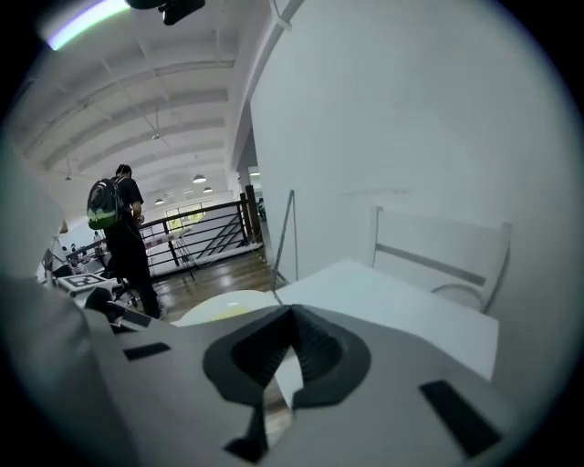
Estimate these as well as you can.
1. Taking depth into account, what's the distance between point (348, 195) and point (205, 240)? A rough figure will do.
Roughly 2728 mm
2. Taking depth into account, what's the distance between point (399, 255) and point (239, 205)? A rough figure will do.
Roughly 2711 mm
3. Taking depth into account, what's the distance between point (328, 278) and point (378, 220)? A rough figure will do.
Roughly 231 mm
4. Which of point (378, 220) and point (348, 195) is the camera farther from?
Point (348, 195)
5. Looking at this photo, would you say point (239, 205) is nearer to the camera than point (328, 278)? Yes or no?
No
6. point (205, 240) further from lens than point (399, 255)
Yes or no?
Yes
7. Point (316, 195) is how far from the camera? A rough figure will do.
Roughly 663 mm
